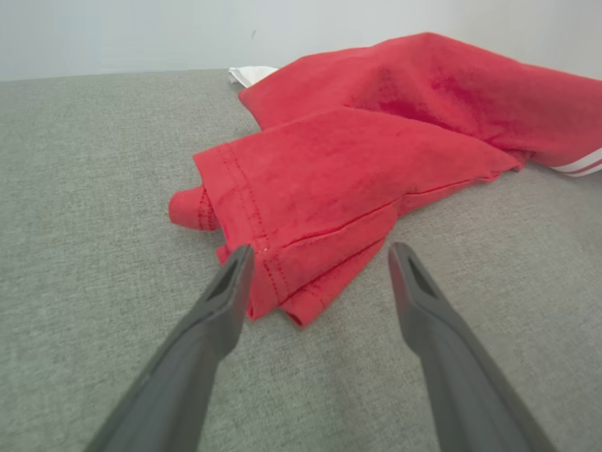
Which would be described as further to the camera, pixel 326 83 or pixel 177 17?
pixel 177 17

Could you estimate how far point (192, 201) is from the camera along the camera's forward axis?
15.6cm

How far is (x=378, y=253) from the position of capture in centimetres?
17.6

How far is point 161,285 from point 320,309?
0.07 m

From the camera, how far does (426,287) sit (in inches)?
3.48

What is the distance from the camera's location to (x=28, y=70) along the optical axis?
45.0 cm

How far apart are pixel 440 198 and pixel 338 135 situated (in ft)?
0.27

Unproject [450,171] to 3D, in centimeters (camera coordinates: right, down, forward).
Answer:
(9.1, -3.3, 19.6)

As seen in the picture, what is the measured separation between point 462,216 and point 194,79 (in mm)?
251

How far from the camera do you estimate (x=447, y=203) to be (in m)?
0.21

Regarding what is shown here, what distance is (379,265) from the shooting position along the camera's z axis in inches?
6.72

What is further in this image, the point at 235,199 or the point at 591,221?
the point at 591,221

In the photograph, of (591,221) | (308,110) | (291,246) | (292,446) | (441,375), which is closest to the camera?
(441,375)

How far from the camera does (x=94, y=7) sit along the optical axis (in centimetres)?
43.5

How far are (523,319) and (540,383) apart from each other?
33 mm

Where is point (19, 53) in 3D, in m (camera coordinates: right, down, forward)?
(-0.366, -0.224, 0.435)

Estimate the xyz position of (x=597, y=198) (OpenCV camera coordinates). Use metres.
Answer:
(0.246, -0.024, 0.253)

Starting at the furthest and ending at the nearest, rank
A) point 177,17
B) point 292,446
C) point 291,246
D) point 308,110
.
point 177,17 → point 308,110 → point 291,246 → point 292,446

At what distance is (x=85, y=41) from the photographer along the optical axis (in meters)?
0.46

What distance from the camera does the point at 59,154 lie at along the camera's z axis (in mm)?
195

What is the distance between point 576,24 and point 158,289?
3.521 ft

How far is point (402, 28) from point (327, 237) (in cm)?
60.9
